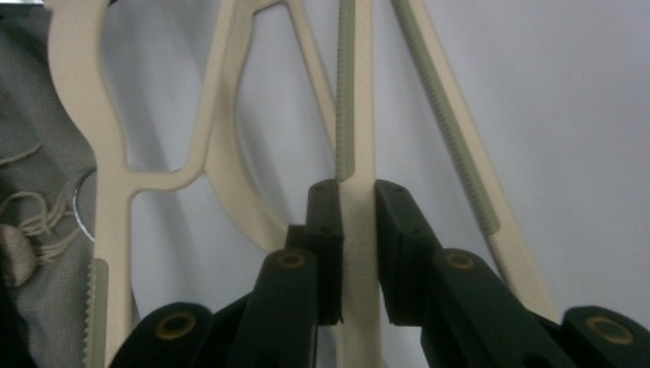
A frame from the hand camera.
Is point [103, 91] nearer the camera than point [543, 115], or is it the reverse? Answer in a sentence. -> Point [103, 91] is closer to the camera.
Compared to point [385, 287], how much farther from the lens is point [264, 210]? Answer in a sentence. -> That's about 82 millimetres.
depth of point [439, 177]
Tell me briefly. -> Looks like 153 millimetres.
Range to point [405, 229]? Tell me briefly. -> Maybe 73 millimetres.
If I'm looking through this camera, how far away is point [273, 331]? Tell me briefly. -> Estimated at 50 millimetres.
